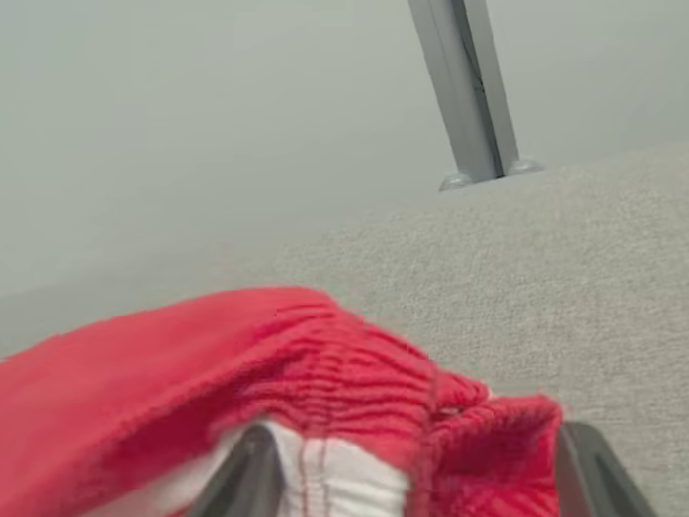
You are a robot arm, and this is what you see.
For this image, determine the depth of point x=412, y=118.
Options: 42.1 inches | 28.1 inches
28.1 inches
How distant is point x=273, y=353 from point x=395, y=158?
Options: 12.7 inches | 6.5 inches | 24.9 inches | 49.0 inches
24.9 inches
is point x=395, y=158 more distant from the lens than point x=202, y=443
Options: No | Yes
Yes
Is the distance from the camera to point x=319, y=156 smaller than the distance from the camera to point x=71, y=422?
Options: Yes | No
No
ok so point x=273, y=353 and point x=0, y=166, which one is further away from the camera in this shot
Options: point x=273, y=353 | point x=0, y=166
point x=0, y=166
